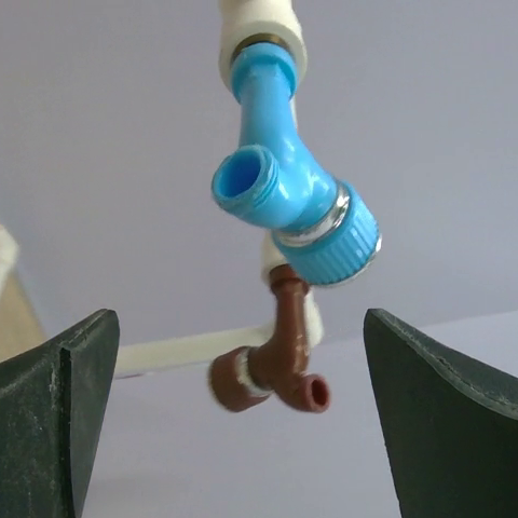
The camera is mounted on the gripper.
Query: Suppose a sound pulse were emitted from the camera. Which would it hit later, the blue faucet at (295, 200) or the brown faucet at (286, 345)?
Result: The brown faucet
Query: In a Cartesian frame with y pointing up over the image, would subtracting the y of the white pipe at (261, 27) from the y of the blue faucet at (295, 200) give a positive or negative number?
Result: Negative
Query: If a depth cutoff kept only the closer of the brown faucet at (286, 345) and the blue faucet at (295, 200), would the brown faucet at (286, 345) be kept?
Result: No
